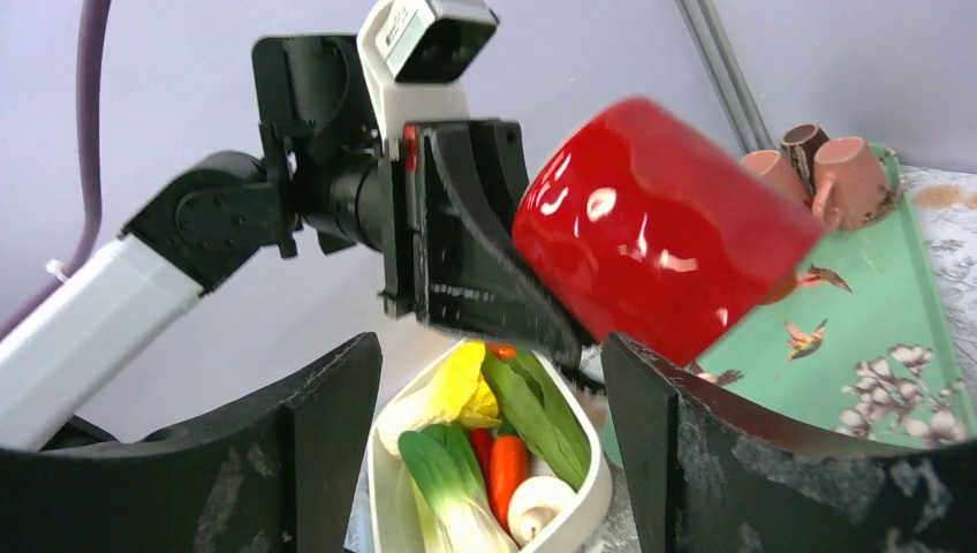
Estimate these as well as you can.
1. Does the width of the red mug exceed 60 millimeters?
Yes.
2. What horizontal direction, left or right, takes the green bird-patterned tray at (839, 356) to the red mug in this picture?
Left.
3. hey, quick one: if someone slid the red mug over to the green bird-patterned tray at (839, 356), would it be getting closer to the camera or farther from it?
Farther.
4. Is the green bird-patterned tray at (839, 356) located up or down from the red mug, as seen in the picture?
Down.
